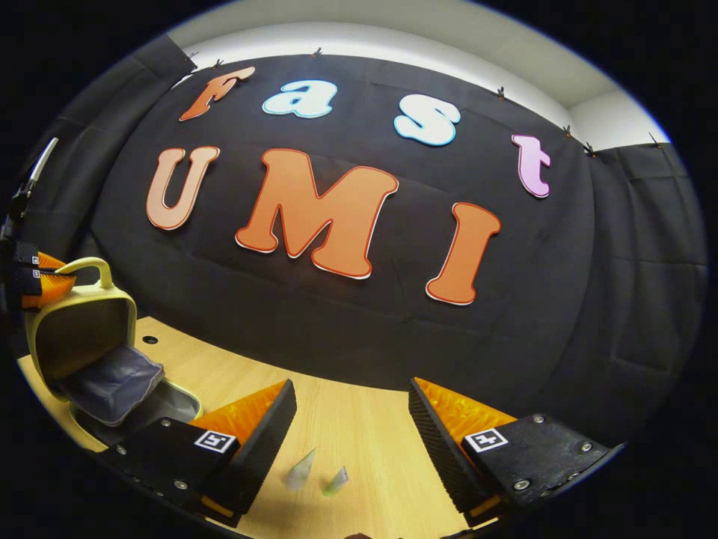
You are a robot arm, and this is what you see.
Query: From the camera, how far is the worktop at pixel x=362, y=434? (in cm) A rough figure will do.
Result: 43
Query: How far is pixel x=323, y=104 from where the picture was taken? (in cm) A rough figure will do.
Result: 54
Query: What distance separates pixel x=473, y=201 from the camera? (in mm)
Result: 569
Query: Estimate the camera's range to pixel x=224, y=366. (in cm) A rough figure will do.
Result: 54
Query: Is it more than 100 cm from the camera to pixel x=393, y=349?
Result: No.
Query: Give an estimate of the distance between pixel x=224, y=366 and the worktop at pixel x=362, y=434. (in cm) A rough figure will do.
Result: 42
